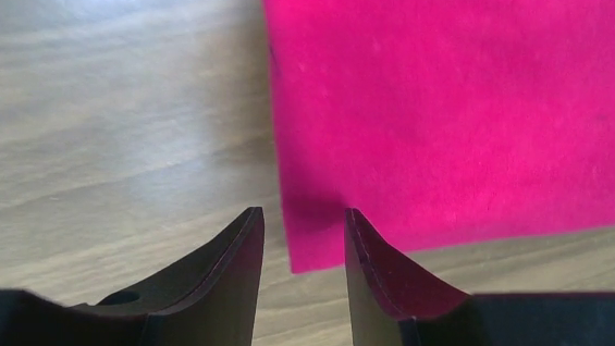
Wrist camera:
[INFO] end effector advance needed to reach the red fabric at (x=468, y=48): 4.2cm
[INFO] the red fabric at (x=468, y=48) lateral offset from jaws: right 5.7cm
